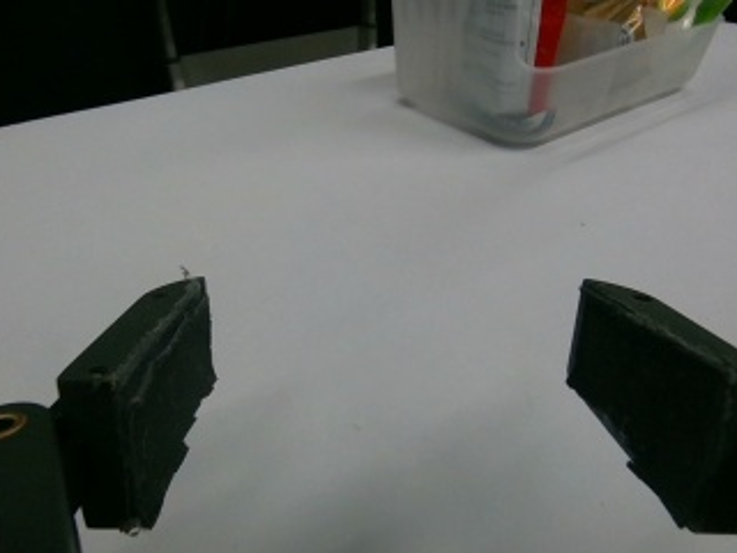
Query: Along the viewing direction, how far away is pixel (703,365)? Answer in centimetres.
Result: 7.1
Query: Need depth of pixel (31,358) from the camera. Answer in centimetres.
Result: 18.2
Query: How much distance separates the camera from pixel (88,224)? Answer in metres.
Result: 0.253
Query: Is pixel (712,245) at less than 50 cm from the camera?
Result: Yes.
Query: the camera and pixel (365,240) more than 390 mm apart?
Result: No.
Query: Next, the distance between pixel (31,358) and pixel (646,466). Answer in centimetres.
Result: 19.9
